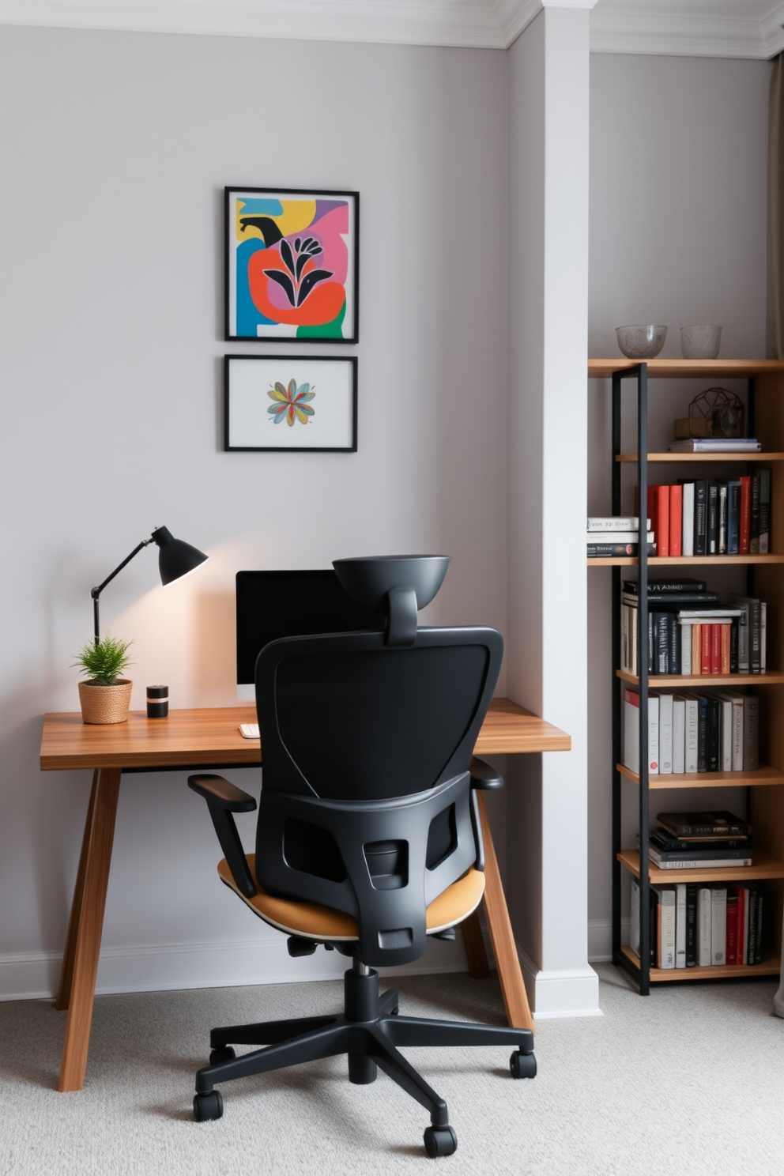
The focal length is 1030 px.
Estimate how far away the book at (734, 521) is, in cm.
298.0
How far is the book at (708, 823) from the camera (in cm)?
304.1
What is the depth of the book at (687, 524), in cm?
295.1
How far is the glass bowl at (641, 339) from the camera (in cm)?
290.8
